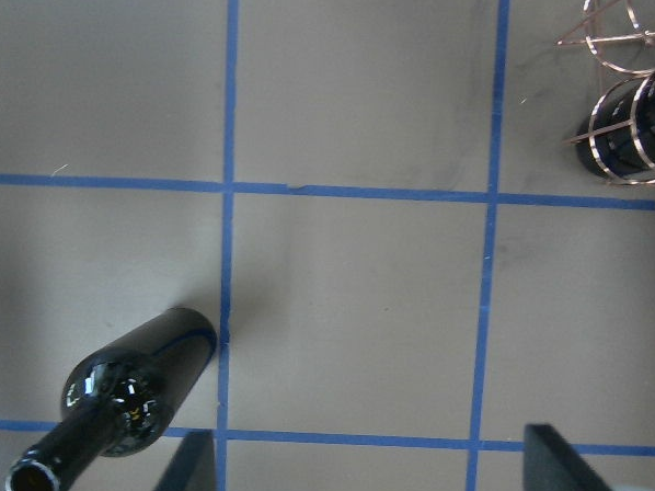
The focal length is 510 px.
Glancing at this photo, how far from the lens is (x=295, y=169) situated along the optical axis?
0.468 m

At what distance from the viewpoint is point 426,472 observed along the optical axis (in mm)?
493

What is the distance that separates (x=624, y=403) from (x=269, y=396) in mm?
343

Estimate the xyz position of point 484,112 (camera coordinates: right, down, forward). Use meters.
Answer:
(0.143, -0.121, 0.461)

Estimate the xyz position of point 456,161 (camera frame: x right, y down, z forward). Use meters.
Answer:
(0.118, -0.077, 0.466)

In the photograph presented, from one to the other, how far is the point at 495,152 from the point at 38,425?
50.9 centimetres

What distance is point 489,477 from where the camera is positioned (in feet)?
1.615

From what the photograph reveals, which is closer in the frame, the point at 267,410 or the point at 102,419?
the point at 102,419

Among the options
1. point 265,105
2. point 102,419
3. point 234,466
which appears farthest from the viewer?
point 234,466

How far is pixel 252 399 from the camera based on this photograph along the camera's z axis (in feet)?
1.602

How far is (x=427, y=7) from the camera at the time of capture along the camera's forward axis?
0.454m

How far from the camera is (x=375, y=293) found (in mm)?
478

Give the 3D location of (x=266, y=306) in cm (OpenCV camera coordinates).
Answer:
(-5.8, 5.8, 48.0)

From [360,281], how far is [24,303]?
32.0 centimetres

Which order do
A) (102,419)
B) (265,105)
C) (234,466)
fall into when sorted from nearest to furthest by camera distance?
(102,419)
(265,105)
(234,466)

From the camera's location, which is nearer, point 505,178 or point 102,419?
point 102,419

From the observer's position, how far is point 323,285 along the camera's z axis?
1.567ft

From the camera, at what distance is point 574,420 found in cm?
48.6

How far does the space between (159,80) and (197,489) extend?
1.357 ft

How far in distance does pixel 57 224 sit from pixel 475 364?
41.7cm

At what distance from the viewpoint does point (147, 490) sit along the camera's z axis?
49.8 centimetres

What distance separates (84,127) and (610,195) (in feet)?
1.605

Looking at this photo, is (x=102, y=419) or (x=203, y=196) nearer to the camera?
(x=102, y=419)
